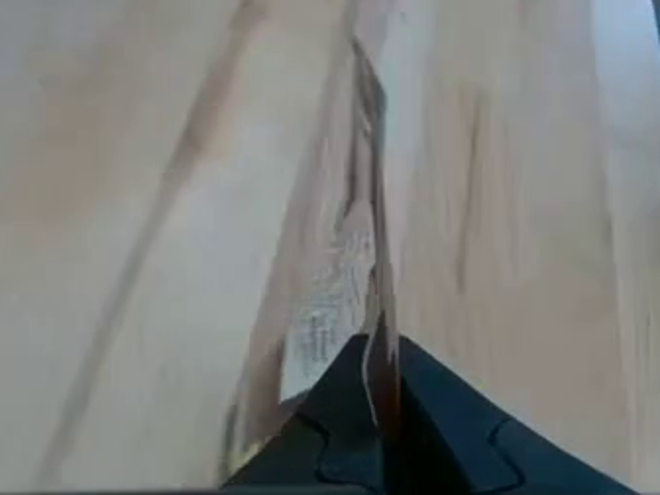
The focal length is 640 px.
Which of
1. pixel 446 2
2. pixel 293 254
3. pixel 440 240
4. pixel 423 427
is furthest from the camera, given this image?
pixel 446 2

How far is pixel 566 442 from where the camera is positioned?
0.735 feet

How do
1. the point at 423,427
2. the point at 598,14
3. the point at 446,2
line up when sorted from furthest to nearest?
the point at 598,14
the point at 446,2
the point at 423,427

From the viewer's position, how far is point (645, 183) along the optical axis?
0.31 m

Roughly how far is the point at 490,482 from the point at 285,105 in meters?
0.23

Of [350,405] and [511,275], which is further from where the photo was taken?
[511,275]

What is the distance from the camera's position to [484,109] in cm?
30.7

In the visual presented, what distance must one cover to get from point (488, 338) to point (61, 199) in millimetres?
161

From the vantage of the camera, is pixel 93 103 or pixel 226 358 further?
pixel 93 103

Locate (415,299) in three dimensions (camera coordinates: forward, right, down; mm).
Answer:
(237, 32, 19)

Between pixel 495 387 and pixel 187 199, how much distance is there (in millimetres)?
130

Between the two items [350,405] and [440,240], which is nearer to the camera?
[350,405]

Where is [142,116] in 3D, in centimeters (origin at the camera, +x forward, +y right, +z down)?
(24.7, -7.3, -5.1)

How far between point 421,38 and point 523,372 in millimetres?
177

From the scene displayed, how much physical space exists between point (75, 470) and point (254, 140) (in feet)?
0.46

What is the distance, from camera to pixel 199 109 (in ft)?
0.84

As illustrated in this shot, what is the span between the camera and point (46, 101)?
237mm

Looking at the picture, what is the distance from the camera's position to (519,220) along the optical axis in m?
0.27

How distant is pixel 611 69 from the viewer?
0.36 m

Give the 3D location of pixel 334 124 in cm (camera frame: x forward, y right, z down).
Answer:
(27.4, 0.2, -5.3)

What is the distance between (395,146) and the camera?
0.908ft

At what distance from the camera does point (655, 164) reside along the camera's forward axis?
322mm

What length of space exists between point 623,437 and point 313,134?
0.17 meters
